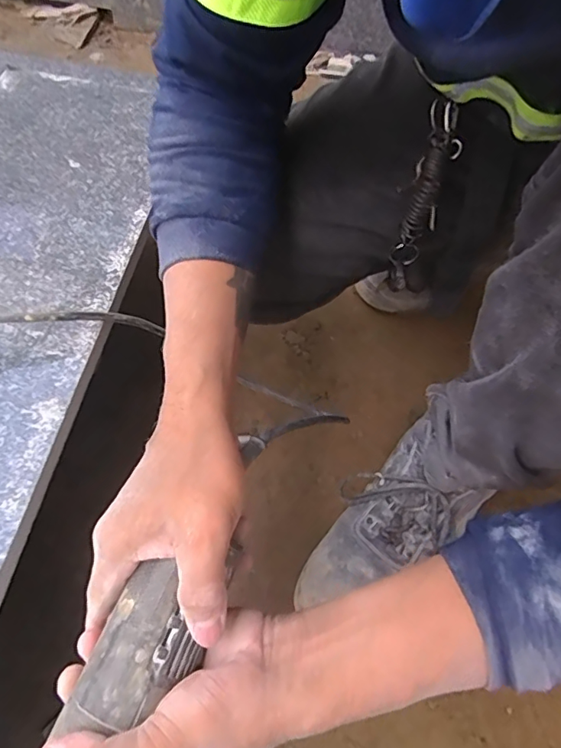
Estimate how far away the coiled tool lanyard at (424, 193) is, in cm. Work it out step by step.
Edges: (452, 101), (400, 291)
True span ~ 16.7 cm
Span in the image = sqrt((452 - 400)**2 + (291 - 101)**2) = 197 px
Focal length ~ 490 px
Distance = focal length * true span / span in the image = 490 * 16.7 / 197 = 41.5 cm
